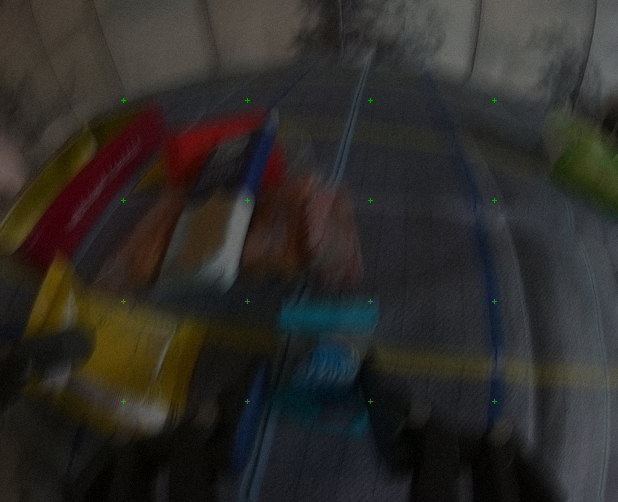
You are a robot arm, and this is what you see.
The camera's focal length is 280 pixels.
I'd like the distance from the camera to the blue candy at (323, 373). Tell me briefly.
Around 9.7 centimetres.
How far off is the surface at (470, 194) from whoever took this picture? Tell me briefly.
19.0 centimetres.
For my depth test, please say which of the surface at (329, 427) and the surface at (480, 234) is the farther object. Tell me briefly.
That's the surface at (480, 234).
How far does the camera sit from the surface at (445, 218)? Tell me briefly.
The surface at (445, 218) sits about 17.5 centimetres away.
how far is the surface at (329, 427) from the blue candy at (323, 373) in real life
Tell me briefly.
Straight line: 3.2 centimetres.
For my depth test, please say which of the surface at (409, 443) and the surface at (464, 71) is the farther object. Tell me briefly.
That's the surface at (464, 71).
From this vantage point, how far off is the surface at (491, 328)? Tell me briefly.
The camera is 12.3 centimetres from the surface at (491, 328).
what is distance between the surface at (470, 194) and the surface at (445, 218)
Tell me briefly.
4.2 centimetres
